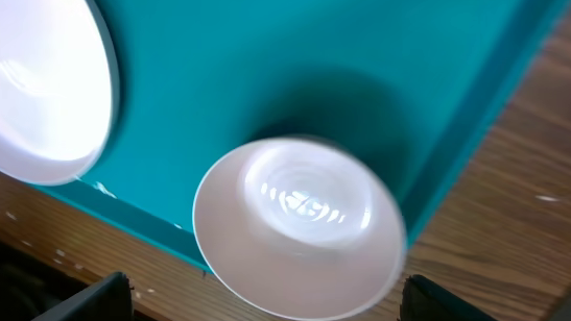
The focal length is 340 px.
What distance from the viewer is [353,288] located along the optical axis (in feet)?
0.653

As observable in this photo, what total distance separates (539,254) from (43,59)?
0.360 m

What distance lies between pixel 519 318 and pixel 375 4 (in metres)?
0.216

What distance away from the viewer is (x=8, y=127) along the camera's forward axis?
0.275 metres

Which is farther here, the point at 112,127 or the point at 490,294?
the point at 112,127

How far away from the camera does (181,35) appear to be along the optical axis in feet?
0.710

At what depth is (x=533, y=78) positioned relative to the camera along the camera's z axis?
17.9cm

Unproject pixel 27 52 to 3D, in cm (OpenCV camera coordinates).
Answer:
(-19.6, -8.2, 24.6)

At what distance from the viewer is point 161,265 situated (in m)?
0.289

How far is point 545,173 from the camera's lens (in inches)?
7.57

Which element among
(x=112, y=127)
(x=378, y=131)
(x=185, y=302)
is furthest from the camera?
(x=185, y=302)

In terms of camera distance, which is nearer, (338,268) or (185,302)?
(338,268)

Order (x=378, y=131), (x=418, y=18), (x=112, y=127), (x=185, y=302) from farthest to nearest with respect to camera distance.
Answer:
(x=185, y=302)
(x=112, y=127)
(x=378, y=131)
(x=418, y=18)

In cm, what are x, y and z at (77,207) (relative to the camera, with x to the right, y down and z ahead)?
(-17.6, 4.0, 27.5)

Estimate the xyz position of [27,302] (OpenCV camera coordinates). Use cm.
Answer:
(-24.9, 13.8, 30.7)

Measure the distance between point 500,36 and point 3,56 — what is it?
33.8 centimetres

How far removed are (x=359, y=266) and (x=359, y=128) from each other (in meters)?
0.083

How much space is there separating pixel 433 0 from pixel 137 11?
0.179 m

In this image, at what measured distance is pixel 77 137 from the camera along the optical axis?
259 mm

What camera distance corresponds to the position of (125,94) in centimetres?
24.1

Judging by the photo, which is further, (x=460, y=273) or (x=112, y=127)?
(x=112, y=127)

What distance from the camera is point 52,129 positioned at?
0.264 m

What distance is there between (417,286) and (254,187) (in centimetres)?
14.4
